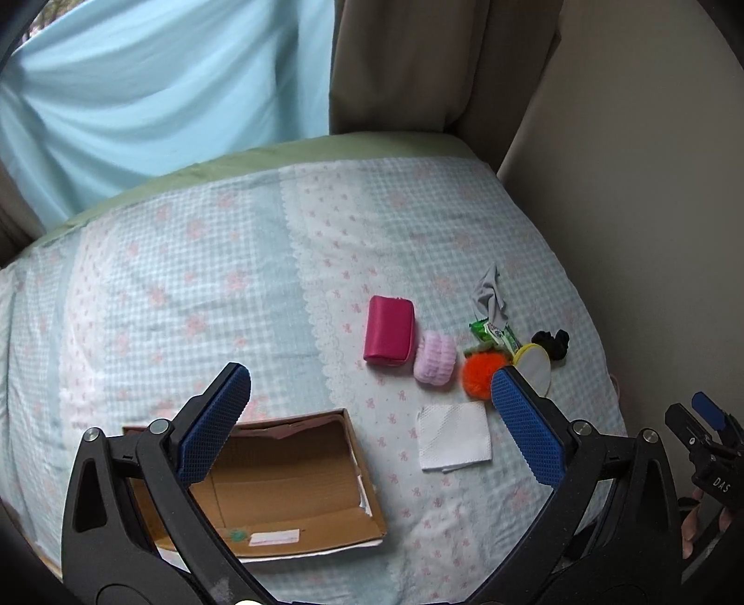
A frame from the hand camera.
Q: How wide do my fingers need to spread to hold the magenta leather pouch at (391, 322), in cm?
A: 7.2 cm
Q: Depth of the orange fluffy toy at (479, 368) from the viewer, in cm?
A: 38.4 cm
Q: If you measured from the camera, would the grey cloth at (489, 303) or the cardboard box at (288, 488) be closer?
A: The cardboard box
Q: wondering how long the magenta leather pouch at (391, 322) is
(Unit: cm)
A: 10.2 cm
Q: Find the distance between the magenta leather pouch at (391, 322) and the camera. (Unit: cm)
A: 42.2 cm
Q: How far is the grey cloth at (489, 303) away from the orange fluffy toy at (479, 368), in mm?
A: 126 mm
